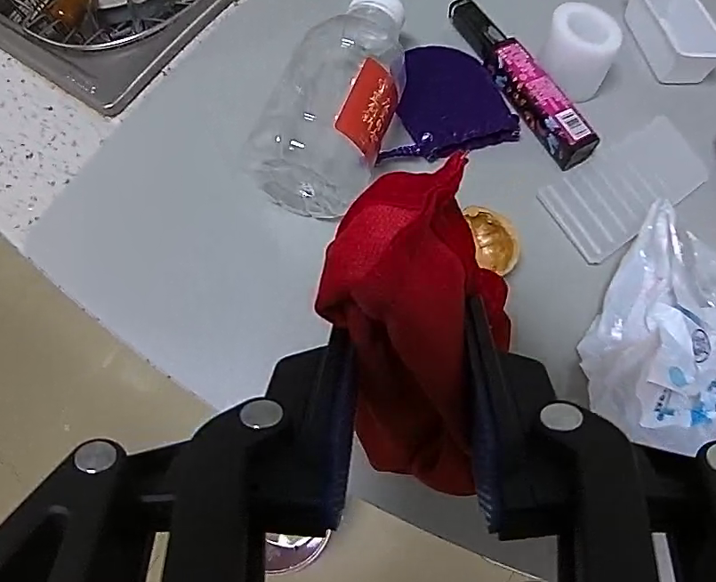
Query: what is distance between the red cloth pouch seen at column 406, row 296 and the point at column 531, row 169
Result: 21.3 centimeters.
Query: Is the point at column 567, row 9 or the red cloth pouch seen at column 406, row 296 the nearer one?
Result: The red cloth pouch seen at column 406, row 296.
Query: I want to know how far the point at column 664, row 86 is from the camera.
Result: 30.3 centimeters.
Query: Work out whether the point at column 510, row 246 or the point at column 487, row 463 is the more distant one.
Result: The point at column 510, row 246.
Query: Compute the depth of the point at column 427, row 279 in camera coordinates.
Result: 9.9 centimeters.
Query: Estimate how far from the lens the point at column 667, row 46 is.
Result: 28.0 centimeters.
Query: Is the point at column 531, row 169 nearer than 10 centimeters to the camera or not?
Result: No.
